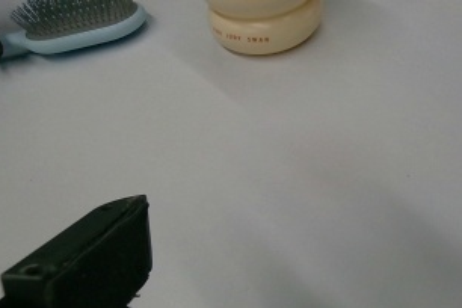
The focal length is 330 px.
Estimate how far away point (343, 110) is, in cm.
23.6
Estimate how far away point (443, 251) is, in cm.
16.9
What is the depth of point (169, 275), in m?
0.180
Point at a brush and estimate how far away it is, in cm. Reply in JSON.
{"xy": [65, 26], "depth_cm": 31.1}
